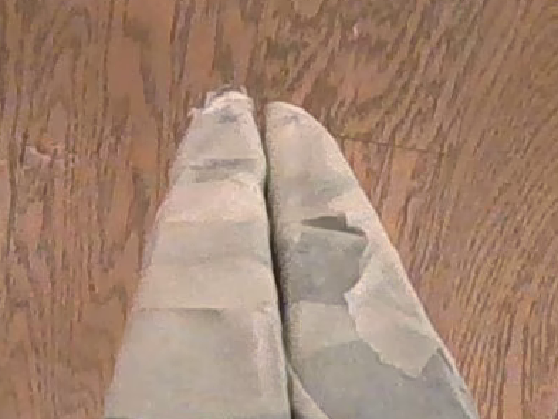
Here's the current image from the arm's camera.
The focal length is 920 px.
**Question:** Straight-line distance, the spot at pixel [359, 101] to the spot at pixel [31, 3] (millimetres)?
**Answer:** Approximately 217mm

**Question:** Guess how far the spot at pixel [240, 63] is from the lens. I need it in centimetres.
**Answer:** Approximately 57.9cm

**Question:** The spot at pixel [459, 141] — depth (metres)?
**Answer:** Approximately 0.608m

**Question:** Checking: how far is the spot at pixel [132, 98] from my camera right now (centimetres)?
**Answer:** Approximately 57.1cm

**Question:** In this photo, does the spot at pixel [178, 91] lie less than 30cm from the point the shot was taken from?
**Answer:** No

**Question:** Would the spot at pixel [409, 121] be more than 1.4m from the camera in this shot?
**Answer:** No

